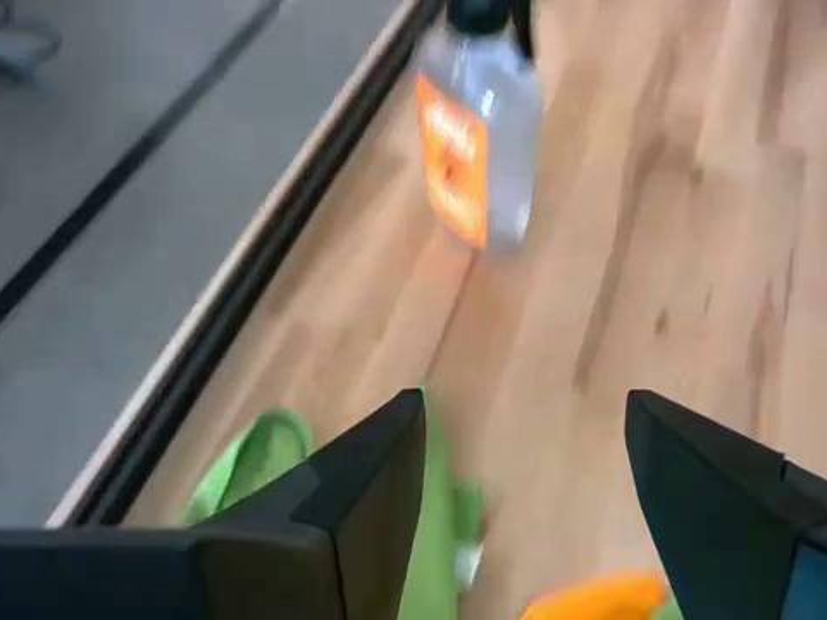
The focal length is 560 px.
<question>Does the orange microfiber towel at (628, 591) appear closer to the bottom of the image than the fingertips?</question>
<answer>yes</answer>
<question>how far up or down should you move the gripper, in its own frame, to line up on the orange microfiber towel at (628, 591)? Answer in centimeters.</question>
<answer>19.2 centimeters down</answer>
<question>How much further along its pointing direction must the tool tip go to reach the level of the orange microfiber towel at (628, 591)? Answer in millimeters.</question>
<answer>140 millimeters</answer>
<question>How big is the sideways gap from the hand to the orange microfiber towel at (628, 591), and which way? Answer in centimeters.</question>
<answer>7.3 centimeters to the right</answer>
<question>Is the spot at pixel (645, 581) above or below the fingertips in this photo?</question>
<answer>below</answer>
